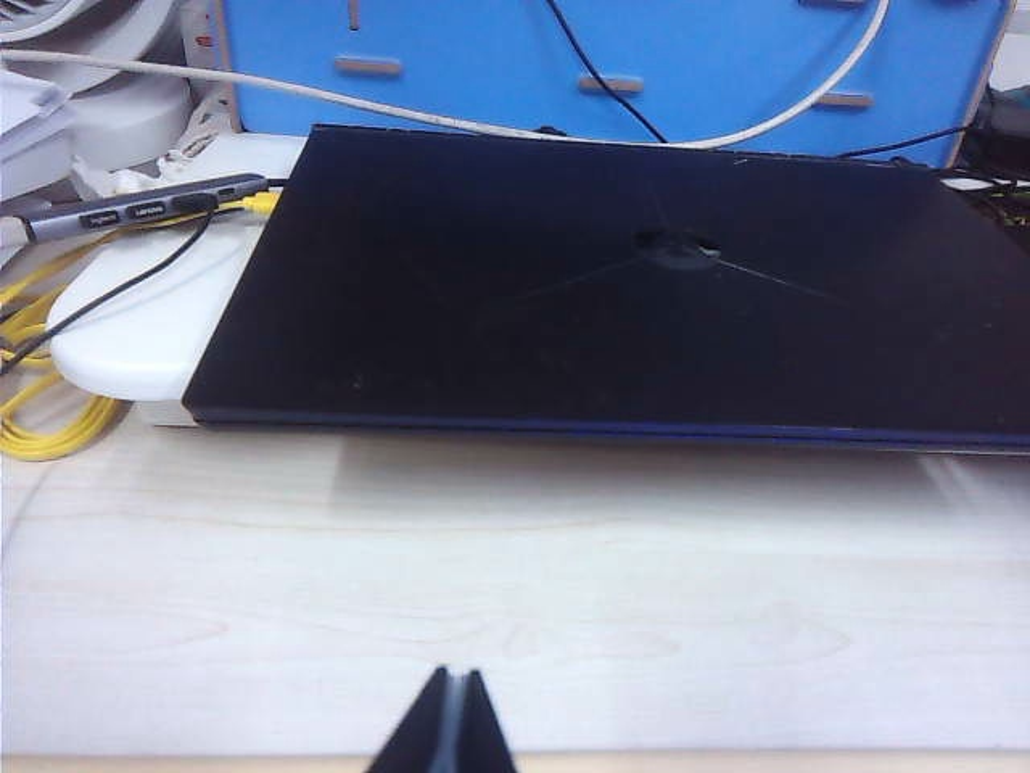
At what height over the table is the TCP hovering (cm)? 15 cm.
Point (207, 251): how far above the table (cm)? 6 cm.
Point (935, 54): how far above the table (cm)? 13 cm.
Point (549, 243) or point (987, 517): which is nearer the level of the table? Point (987, 517).
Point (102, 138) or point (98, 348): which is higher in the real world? Point (98, 348).
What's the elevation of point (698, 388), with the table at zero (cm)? 8 cm.
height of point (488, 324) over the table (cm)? 8 cm.
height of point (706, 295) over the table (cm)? 8 cm.
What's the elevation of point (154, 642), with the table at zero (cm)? 0 cm.
